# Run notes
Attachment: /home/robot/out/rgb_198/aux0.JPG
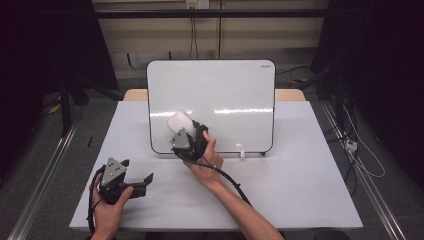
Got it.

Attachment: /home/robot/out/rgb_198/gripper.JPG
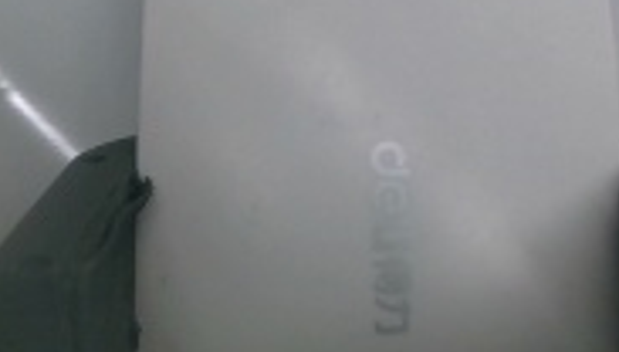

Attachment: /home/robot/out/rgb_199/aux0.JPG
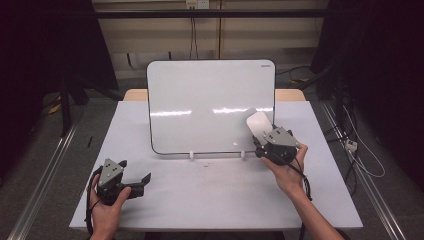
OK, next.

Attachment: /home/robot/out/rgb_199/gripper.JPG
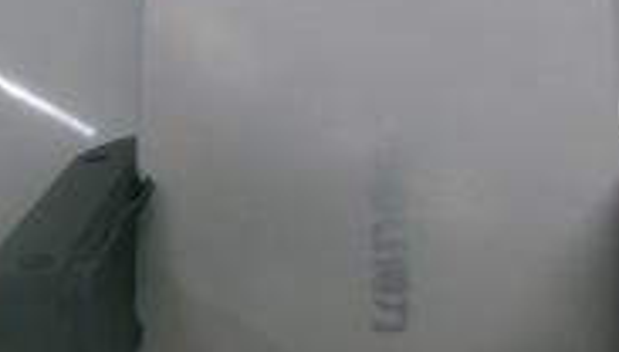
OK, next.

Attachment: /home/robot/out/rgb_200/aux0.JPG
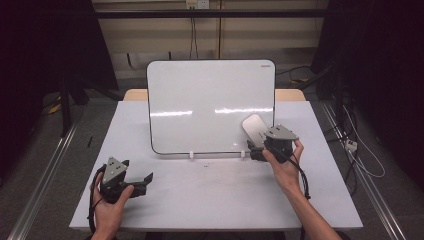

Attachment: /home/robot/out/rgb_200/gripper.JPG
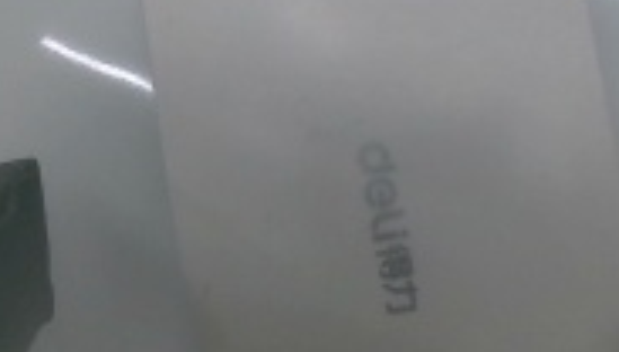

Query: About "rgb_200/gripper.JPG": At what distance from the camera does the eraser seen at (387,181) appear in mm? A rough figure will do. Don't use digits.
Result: One hundred eight millimetres.
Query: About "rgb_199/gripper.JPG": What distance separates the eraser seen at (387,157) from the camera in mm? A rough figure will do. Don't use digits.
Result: Eighty-five millimetres.
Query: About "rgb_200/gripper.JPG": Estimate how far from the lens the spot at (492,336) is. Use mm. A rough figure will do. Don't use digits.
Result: One hundred four millimetres.
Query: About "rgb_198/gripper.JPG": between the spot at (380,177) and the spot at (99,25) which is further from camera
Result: The spot at (99,25).
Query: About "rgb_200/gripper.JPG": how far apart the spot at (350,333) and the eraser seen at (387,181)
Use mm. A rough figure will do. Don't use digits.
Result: Twenty-three millimetres.
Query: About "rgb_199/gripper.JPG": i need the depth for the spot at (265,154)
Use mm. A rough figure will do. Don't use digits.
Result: Eighty-five millimetres.
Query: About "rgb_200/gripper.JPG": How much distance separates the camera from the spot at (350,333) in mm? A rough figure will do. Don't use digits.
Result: One hundred eight millimetres.
